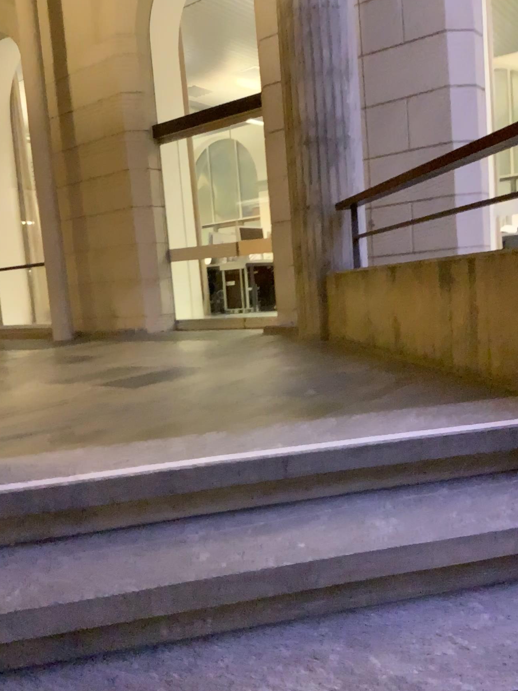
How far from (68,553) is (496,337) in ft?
5.56

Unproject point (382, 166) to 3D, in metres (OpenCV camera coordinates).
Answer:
(0.96, -1.39, 4.99)

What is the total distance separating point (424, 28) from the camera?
15.4 ft

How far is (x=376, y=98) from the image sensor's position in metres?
4.92

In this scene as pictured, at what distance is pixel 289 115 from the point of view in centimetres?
453

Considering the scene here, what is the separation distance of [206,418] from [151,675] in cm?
102

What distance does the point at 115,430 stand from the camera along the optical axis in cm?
211

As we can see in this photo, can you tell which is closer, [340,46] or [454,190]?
[340,46]

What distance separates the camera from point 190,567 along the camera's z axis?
1.41 meters

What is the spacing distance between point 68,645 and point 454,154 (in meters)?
2.23

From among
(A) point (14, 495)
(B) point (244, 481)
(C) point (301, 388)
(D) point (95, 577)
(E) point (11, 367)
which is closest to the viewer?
(D) point (95, 577)

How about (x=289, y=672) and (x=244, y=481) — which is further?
(x=244, y=481)

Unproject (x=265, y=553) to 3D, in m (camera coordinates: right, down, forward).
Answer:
(0.02, 0.47, 1.45)

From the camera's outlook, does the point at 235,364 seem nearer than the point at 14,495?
No

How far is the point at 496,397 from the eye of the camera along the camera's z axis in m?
2.28

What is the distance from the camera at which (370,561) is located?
145 cm

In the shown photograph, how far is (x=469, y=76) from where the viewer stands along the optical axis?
15.3 feet

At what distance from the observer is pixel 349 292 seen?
3971 mm

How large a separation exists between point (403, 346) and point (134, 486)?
6.30ft

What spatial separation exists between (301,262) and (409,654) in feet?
11.6

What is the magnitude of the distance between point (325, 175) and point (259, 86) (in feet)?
2.95

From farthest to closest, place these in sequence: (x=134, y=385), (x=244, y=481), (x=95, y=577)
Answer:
(x=134, y=385), (x=244, y=481), (x=95, y=577)

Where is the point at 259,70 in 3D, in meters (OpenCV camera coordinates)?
(0.01, -1.98, 4.61)
